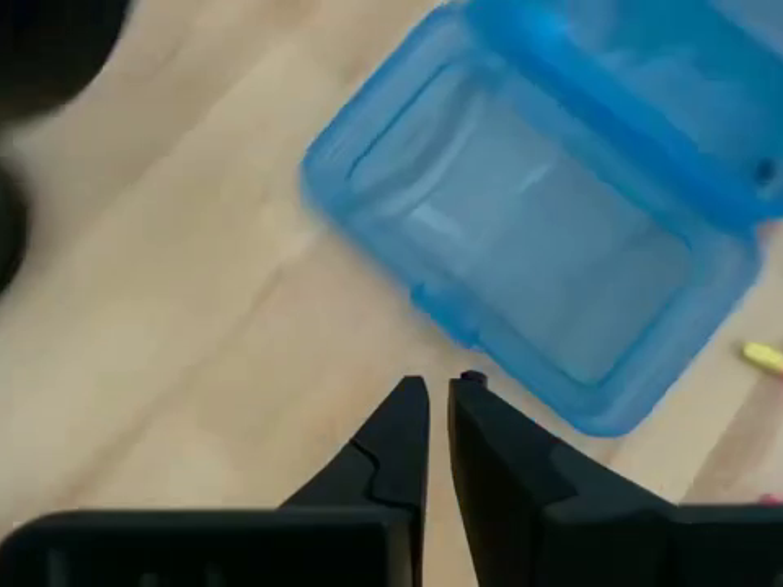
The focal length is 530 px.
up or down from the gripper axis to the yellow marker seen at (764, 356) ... Down.
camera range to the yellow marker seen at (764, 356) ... 27.8 centimetres.
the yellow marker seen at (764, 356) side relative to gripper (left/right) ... Right.
